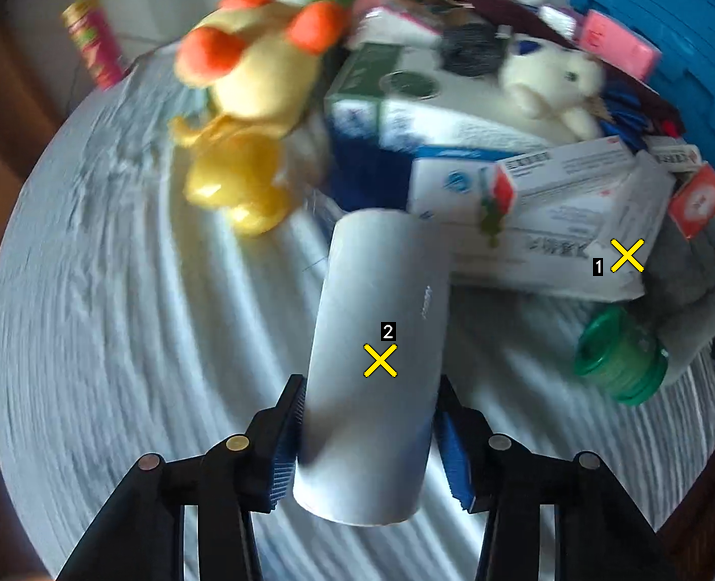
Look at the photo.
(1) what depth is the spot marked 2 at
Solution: 8.8 cm
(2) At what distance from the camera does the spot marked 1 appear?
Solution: 9.8 cm
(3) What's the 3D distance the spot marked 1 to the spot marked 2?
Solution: 11.7 cm
